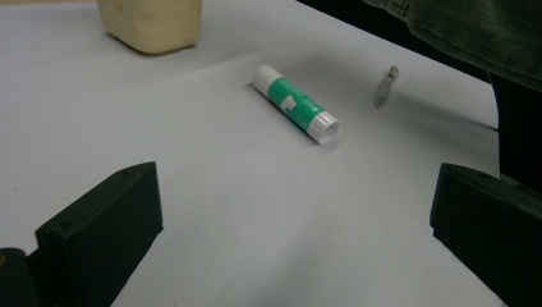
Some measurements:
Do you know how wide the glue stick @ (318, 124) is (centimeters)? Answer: 2.4
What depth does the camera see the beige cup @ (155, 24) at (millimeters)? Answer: 261
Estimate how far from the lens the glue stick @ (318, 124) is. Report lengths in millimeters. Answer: 231
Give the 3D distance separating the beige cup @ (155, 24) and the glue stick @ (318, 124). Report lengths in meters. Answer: 0.181
